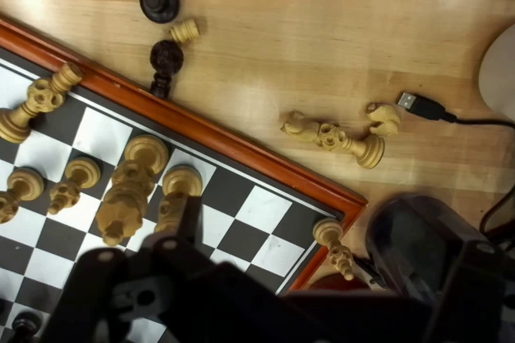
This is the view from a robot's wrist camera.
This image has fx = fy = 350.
> Could you work out how the dark square at (244, 238) must move to reach the board at (265, 196), in terms of the camera's left/right, up/down and forward/back? Use m.
0.019 m to the right, then 0.042 m up, then 0.018 m back
> Can you confirm whether the dark square is narrower than 0.089 m?
yes
